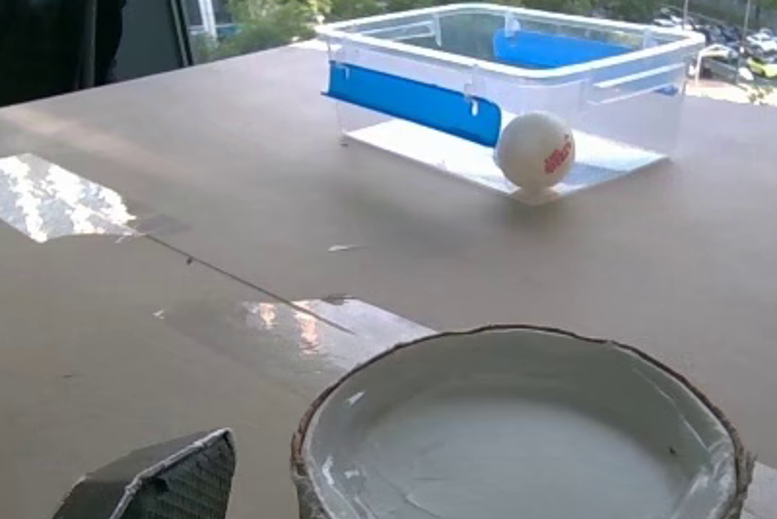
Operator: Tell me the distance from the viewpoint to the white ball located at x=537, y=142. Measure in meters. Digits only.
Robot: 0.371
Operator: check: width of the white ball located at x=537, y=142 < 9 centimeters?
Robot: yep
